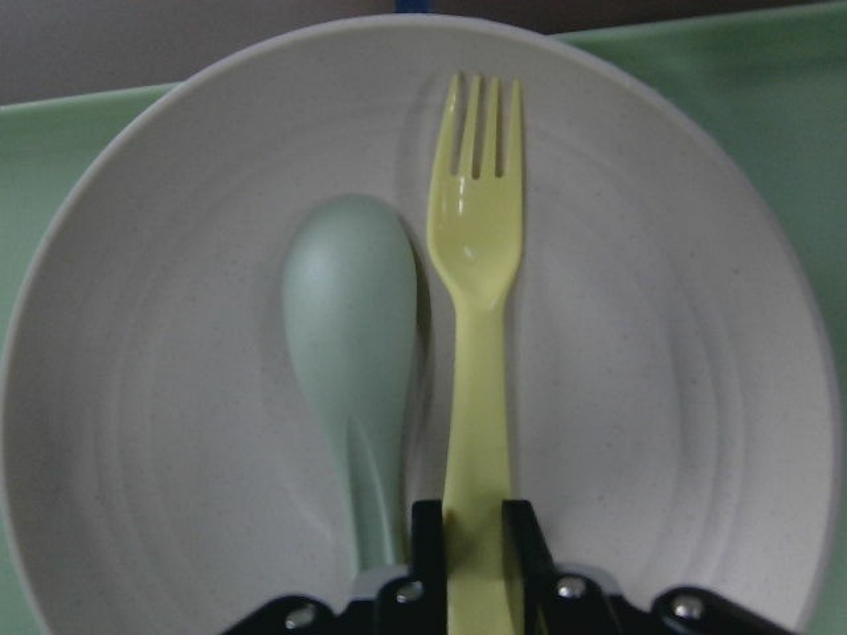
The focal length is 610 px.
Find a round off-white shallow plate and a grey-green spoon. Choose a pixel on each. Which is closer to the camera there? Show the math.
Round off-white shallow plate: at (172, 495), depth ≈ 17.4 cm
Grey-green spoon: at (348, 274), depth ≈ 15.4 cm
Depths: 15.4 < 17.4
Closer to the camera: grey-green spoon
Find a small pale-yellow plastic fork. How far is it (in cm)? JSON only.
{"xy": [474, 224], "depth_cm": 16.2}
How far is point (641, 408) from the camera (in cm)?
16.3
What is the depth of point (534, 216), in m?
0.166
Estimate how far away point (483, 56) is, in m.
0.153
